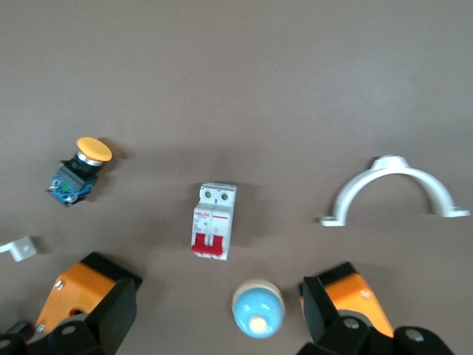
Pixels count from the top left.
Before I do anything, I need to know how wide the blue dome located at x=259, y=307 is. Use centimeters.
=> 6.3 centimeters
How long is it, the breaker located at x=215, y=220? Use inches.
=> 3.1 inches
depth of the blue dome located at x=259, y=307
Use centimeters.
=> 32.5 centimeters
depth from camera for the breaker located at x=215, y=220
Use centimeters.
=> 28.3 centimeters
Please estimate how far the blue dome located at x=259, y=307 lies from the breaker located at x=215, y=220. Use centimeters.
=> 12.3 centimeters
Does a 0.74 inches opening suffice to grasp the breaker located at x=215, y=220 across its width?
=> no
